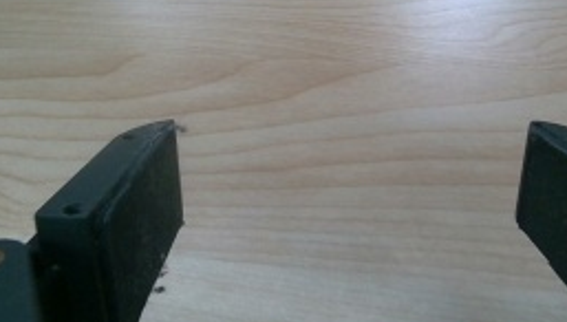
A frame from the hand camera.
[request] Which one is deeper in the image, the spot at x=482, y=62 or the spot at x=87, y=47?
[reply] the spot at x=87, y=47
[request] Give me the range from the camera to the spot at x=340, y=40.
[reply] 19.4 cm
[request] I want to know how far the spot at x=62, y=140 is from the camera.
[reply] 18.6 cm
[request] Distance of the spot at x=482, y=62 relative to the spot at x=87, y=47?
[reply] 16.9 cm
